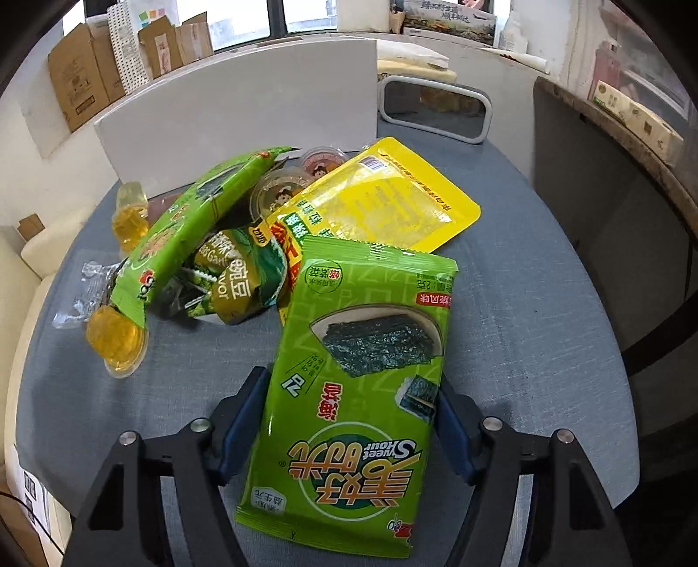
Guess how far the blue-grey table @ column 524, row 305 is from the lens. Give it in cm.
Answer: 14.1 centimeters
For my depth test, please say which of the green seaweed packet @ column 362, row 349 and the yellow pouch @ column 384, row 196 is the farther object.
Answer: the yellow pouch
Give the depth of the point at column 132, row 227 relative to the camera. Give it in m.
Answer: 0.177 meters
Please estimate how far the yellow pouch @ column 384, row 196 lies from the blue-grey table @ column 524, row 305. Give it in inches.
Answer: 4.3 inches
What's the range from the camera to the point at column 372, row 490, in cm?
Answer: 8.2 centimeters
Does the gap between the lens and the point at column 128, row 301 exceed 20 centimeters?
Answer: no
